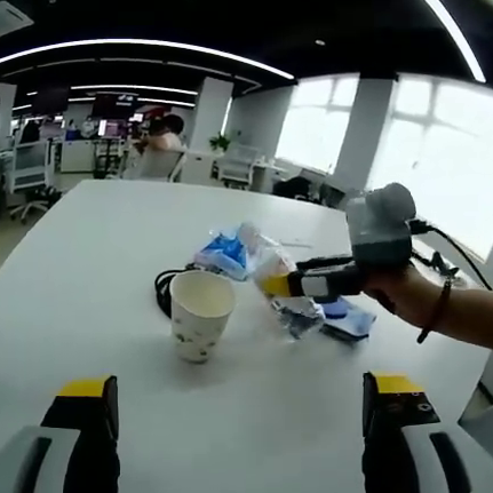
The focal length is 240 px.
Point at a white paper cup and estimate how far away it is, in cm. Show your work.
Location: (203, 295)
Edge pixels: (202, 271), (202, 362)
Apparent size = 362 - 271 = 91 px
Actual size ≈ 9.8 cm
Depth = focal length · actual size / apparent size = 240 · 9.8 / 91 = 25.8 cm
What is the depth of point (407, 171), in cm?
200.5
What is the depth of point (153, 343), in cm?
26.3
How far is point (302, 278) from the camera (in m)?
0.252
